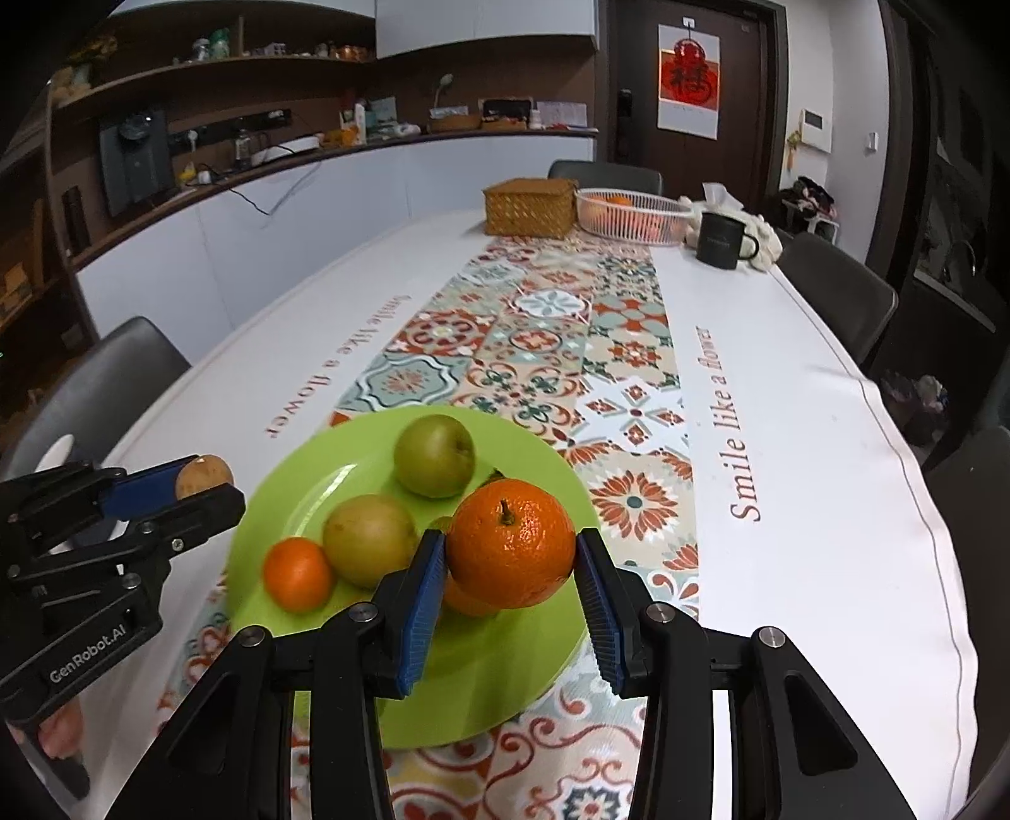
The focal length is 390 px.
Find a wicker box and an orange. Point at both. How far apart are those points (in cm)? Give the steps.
Wicker box: pixel (517, 206), depth ~ 63.8 cm
Orange: pixel (510, 542), depth ~ 10.1 cm
Gap in the image plane ~ 45.5 cm
Depth gap = 63.8 - 10.1 = 53.7 cm
Distance = sqrt(gap in the image plane**2 + depth gap**2) = sqrt(45.5**2 + 53.7**2) = 70.4 cm
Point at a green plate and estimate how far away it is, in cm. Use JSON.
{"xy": [489, 667], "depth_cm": 15.4}
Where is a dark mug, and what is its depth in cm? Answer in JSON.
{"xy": [720, 237], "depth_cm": 55.6}
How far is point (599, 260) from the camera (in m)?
0.58
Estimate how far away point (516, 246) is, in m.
0.63
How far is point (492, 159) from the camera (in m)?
1.44
